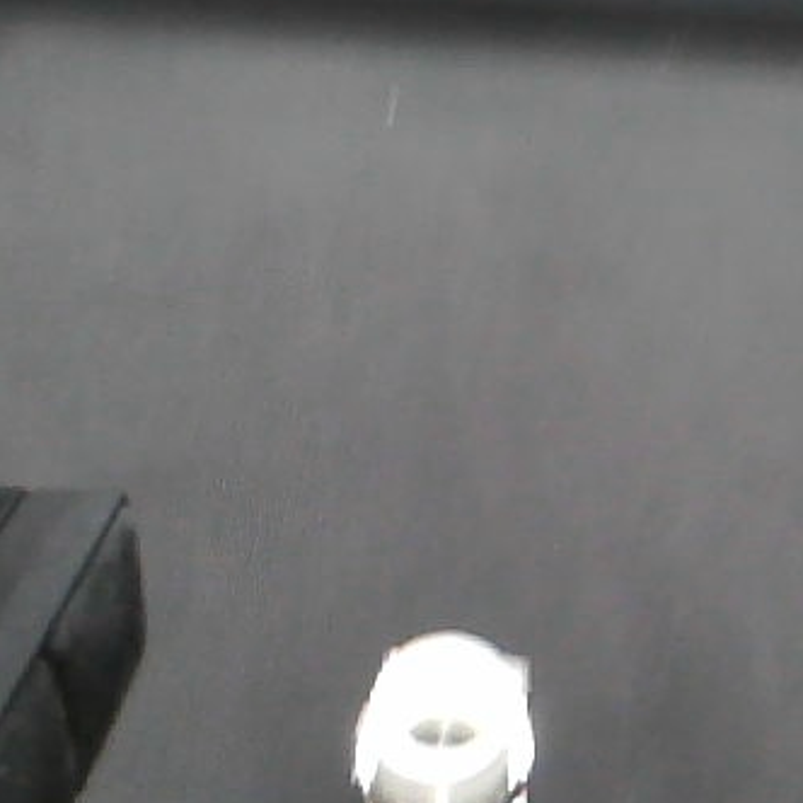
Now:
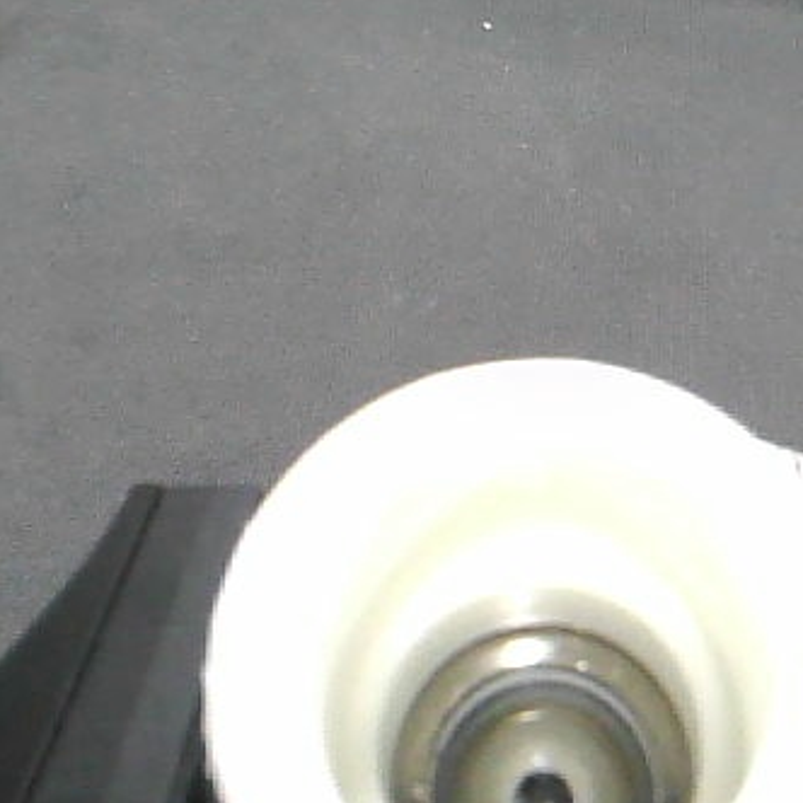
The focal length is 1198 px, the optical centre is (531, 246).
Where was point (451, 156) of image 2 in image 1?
[366, 210]
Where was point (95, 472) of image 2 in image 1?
[37, 485]
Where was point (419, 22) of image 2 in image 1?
[329, 113]
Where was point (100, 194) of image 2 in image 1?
[32, 265]
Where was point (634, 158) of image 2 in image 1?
[538, 200]
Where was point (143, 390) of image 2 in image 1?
[82, 415]
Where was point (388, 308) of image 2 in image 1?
[316, 331]
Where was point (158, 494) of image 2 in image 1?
on the gripper
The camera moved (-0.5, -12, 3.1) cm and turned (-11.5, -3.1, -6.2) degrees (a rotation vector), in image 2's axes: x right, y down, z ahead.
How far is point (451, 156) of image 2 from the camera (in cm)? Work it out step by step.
Match in image 1: (366, 210)
Lens distortion: small
With the camera's turn undone = (366, 210) rotated by (11.5, 3.1, 6.2) degrees = (446, -49)
Parallax in y = -49 - 156 = -205 px
Pixels from centre = -49 - 246 = -295 px
Depth = (focal length * move down - pixels from centre * move ahead) / parallax = (1198 * (-12) - (-295) * 3.1) / (-205) = (-14376 - (-914.5)) / (-205) = -13461.5 / (-205) = 65.7 cm
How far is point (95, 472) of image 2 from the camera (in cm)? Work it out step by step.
Match in image 1: (37, 485)
Lens distortion: small
With the camera's turn undone = (37, 485) rotated by (11.5, 3.1, 6.2) degrees = (109, 190)
Parallax in y = 190 - 472 = -282 px
Pixels from centre = 190 - 246 = -56 px
Depth = (focal length * move down - pixels from centre * move ahead) / parallax = (1198 * (-12) - (-56) * 3.1) / (-282) = (-14376 - (-173.6)) / (-282) = -14202.4 / (-282) = 50.4 cm
